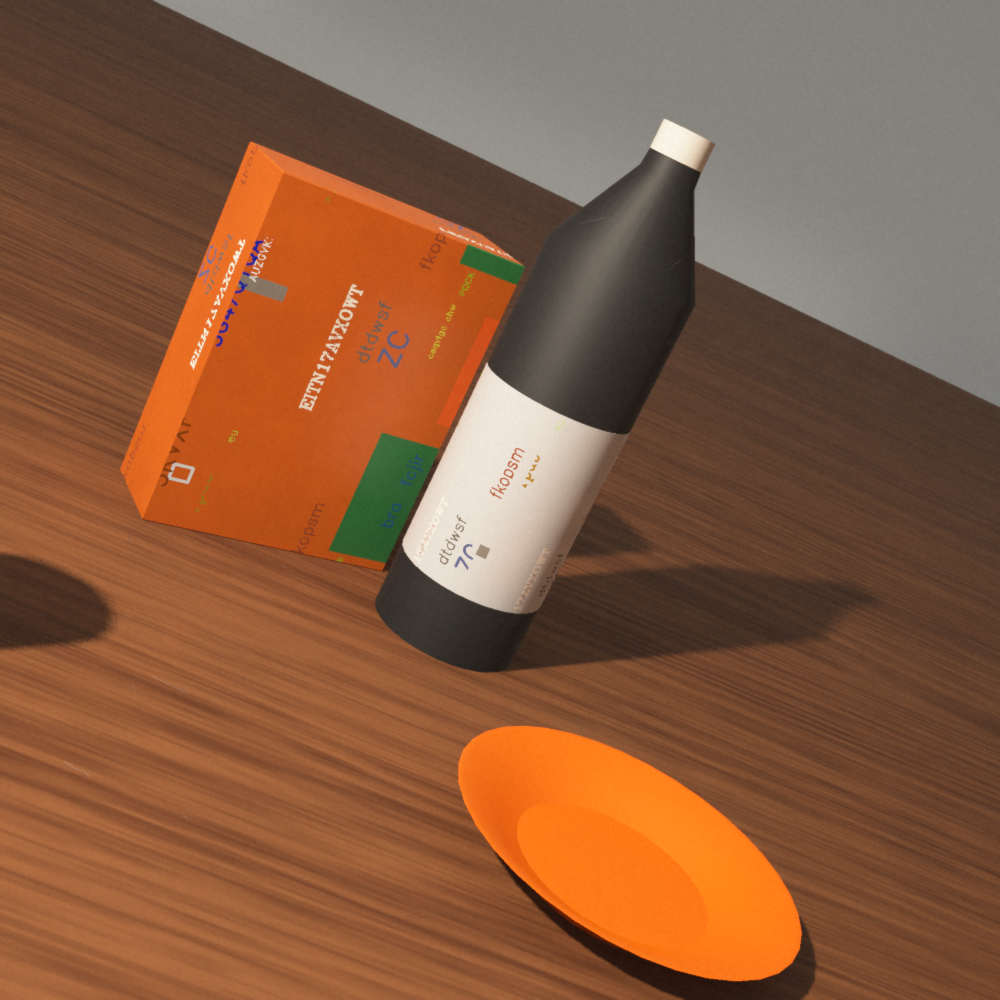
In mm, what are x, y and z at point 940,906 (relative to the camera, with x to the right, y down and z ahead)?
(245, 226, 739)

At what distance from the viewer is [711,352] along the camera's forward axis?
2577 millimetres

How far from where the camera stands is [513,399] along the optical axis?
702 mm

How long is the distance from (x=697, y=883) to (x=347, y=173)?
2.146m

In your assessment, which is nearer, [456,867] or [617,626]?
[456,867]

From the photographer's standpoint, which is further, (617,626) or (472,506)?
(617,626)

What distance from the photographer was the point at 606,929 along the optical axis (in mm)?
560

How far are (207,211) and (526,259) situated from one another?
108.4 centimetres

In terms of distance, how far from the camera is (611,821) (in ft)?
2.127

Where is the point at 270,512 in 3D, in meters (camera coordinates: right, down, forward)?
(-0.132, 0.007, 0.764)

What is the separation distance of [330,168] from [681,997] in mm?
2187

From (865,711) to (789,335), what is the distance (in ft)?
9.425

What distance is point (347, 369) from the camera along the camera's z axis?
2.435 ft

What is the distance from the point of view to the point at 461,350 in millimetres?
768

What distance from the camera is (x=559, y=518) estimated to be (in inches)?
28.38

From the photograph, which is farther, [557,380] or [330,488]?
[330,488]

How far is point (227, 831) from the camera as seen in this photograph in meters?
0.511
